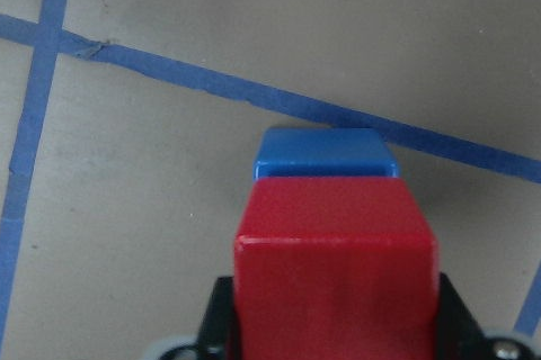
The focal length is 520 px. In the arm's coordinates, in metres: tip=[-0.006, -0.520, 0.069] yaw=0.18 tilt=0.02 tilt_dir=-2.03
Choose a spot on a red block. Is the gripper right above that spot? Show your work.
Red block: at (334, 285)
Going straight down, the gripper lands at: (329, 303)
Offset right in the picture ≈ 0.000 m
Offset up in the picture ≈ 0.018 m
Picture right, in the arm's axes = (cos(yaw), sin(yaw)) = (cos(0.18), sin(0.18)) = (0.984, 0.179)
Picture up, in the arm's axes = (-sin(yaw), cos(yaw)) = (-0.179, 0.984)
Move = offset right × picture right + offset up × picture up = 0.000 × (0.984, 0.179) + 0.018 × (-0.179, 0.984) = (-0.003, 0.018) m
Goal = tip + move = (-0.006, -0.520) + (-0.003, 0.018) = (-0.009, -0.502) m
Distance to move = √((-0.003)² + 0.018²) = 0.018 m
Lined up (within 0.02 m)? 0.018 < 0.02, so yes
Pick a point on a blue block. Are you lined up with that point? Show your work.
Blue block: at (324, 154)
Going straight down, the gripper lands at: (329, 303)
Offset right in the picture ≈ 0.001 m
Offset up in the picture ≈ 0.039 m
Picture right, in the arm's axes = (cos(yaw), sin(yaw)) = (cos(0.18), sin(0.18)) = (0.984, 0.179)
Picture up, in the arm's axes = (-sin(yaw), cos(yaw)) = (-0.179, 0.984)
Move = offset right × picture right + offset up × picture up = 0.001 × (0.984, 0.179) + 0.039 × (-0.179, 0.984) = (-0.006, 0.039) m
Goal = tip + move = (-0.006, -0.520) + (-0.006, 0.039) = (-0.012, -0.481) m
Distance to move = √((-0.006)² + 0.039²) = 0.039 m
Lined up (within 0.02 m)? 0.039 ≥ 0.02, so no
